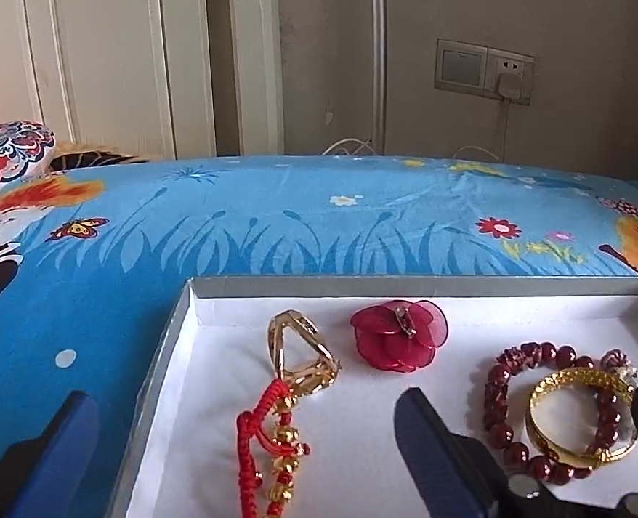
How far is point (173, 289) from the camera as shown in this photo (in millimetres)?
258

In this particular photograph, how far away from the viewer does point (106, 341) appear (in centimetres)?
21.7

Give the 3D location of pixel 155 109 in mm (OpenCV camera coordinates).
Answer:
(-292, -280, 752)

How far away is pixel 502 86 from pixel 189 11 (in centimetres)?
53.6

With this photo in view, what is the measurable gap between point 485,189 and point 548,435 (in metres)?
0.27

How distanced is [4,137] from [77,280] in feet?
1.61

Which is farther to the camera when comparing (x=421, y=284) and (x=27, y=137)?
(x=27, y=137)

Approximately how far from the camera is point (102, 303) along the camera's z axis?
0.24 metres

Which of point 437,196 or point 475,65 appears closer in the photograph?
point 437,196

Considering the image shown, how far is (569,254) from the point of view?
1.017ft

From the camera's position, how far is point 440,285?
0.730 feet

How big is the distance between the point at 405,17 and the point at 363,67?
0.379ft

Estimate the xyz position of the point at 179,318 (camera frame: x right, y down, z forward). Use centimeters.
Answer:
(-6.2, 2.7, 19.4)

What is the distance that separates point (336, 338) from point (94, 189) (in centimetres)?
26.5

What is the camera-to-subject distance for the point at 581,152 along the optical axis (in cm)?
70.5

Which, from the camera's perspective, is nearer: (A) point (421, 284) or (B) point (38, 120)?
(A) point (421, 284)

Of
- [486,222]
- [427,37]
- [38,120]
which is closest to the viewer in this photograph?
[486,222]

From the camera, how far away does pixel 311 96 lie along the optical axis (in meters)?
0.75

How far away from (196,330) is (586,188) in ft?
1.42

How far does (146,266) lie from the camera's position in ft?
0.91

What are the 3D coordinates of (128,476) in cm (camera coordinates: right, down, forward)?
(-6.0, 7.2, 12.4)

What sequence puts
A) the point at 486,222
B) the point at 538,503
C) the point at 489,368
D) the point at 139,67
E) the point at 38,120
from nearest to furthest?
the point at 538,503, the point at 489,368, the point at 486,222, the point at 139,67, the point at 38,120

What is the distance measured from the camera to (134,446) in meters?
0.13
